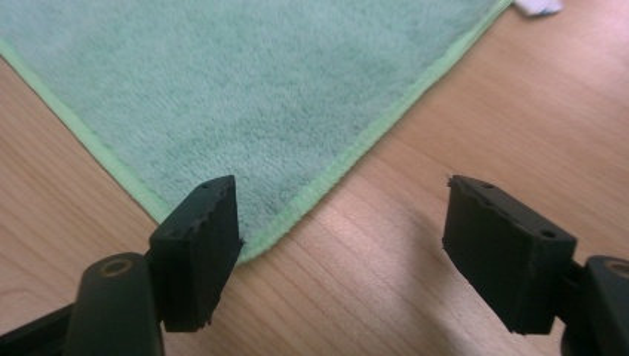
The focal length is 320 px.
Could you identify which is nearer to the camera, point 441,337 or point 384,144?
point 441,337

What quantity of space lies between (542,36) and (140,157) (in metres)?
0.191

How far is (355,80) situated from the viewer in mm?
144

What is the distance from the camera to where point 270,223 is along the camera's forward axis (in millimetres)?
117

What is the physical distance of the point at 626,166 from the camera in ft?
0.409

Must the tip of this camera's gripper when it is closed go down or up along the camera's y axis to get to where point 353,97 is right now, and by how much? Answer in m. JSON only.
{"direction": "up", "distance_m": 0.041}

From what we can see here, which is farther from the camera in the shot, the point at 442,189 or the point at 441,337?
the point at 442,189

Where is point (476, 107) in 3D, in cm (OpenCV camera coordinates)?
(7.0, -3.0, 13.7)

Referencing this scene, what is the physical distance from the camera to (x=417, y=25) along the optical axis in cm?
15.8

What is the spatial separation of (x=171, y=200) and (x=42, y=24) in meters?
0.126

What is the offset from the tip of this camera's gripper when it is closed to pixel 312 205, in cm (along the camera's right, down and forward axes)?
(-0.9, 0.4, 0.7)

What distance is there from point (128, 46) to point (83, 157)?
2.39 inches

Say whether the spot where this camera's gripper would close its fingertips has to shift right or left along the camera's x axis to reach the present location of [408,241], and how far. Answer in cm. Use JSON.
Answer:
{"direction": "right", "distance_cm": 2.5}

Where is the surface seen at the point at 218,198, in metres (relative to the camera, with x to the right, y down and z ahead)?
(-0.024, 0.005, 0.080)

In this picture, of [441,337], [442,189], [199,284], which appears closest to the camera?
[199,284]

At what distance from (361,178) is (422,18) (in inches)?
3.73

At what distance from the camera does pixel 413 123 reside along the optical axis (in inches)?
5.27

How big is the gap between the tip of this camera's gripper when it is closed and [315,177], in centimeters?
1.6

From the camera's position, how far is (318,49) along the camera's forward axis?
0.152 metres

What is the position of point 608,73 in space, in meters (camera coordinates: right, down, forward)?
(0.132, -0.047, 0.144)

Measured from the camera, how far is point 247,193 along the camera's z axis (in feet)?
0.399

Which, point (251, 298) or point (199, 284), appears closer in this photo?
point (199, 284)

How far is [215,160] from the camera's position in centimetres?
12.8

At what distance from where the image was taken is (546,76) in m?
0.144

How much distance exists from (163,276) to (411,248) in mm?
81

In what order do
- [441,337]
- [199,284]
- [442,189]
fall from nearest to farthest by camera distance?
[199,284]
[441,337]
[442,189]

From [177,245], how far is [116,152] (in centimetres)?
8.8
